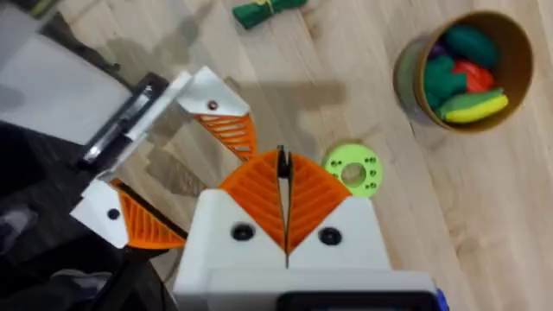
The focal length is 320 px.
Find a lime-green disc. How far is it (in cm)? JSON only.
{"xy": [352, 155], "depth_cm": 45.5}
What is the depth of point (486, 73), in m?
0.406
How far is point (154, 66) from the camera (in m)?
0.433
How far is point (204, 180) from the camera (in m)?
0.469
